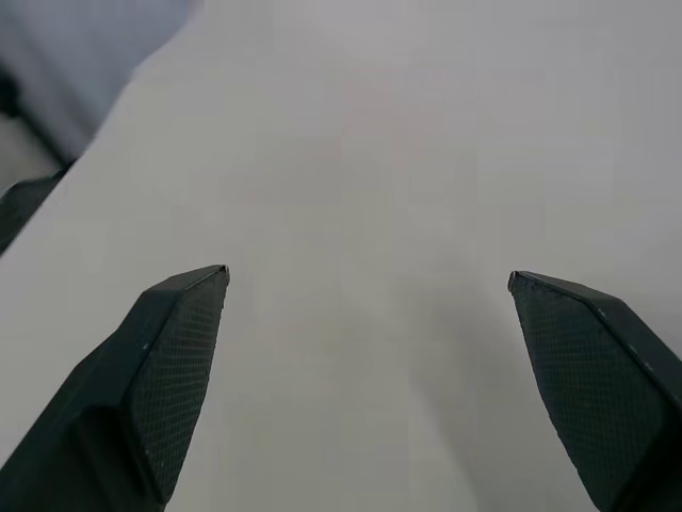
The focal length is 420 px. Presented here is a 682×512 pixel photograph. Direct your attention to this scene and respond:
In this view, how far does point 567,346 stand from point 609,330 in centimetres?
1.2

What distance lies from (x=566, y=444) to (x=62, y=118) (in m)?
1.010

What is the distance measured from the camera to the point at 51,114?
0.830m

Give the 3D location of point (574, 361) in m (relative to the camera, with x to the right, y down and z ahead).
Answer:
(0.043, 0.019, 0.076)

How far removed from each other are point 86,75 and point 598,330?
1080 millimetres

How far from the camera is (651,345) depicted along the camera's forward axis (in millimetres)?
64

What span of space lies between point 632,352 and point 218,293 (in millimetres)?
82

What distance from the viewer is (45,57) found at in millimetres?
842

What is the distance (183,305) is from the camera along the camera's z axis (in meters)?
0.075

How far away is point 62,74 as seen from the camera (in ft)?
2.825

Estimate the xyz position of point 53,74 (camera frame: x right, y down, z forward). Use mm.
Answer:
(-592, -381, 855)

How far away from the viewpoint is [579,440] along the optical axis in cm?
7.5

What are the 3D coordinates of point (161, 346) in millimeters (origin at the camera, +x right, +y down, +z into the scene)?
(-28, 14, 66)

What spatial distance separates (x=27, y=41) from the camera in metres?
0.825

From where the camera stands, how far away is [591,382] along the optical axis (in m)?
0.071

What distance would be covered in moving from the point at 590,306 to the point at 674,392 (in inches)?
0.74

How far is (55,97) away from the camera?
2.727ft
